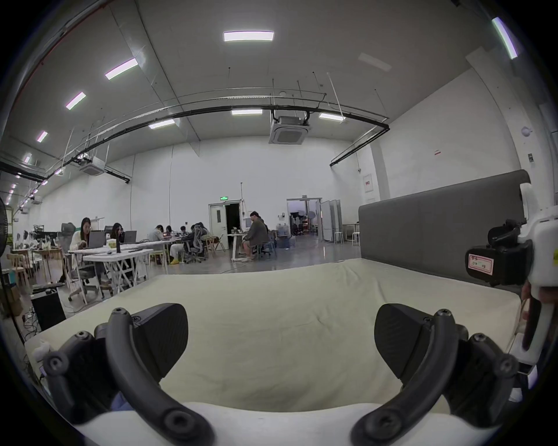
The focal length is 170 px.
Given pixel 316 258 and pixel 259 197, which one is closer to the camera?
pixel 316 258

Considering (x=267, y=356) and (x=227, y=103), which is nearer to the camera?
(x=267, y=356)

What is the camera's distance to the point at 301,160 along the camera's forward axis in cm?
772.4

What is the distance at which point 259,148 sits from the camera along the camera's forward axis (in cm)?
738.6

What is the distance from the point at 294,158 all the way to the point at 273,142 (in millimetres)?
3475

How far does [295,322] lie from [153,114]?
7.181m

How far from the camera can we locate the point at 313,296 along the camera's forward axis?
0.798 metres

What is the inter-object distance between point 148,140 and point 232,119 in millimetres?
4243

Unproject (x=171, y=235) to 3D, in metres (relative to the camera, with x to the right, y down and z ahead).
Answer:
(-3.380, 0.379, 4.465)

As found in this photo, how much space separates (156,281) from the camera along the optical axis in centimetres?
106.7

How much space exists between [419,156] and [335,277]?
24.027ft

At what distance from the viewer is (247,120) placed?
599.8 cm

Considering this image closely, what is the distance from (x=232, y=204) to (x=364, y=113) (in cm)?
692.2

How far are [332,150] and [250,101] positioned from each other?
506.9 cm

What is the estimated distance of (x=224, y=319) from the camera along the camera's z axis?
605mm

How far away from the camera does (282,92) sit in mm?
4422

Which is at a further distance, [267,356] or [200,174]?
[200,174]

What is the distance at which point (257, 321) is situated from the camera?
591 mm

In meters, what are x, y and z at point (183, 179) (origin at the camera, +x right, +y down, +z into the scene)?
(-4.459, -2.077, 6.724)

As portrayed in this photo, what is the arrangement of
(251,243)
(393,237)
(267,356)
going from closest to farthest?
(267,356) → (393,237) → (251,243)

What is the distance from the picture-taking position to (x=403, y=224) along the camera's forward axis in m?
0.938

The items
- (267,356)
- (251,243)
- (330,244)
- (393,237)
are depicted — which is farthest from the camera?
(330,244)

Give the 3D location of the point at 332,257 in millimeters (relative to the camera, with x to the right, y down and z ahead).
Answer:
(1432, 899, 4222)
